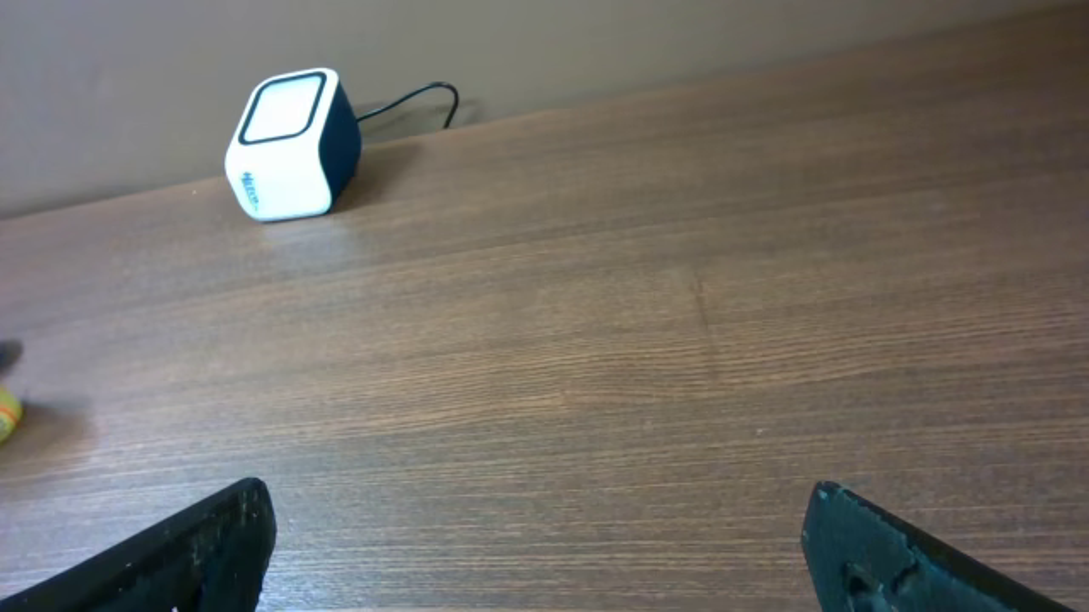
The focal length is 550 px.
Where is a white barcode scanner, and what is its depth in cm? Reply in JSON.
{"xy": [296, 143], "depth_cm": 44.9}
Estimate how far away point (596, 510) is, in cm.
22.5
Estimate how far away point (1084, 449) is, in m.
0.204
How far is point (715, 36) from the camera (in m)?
0.527
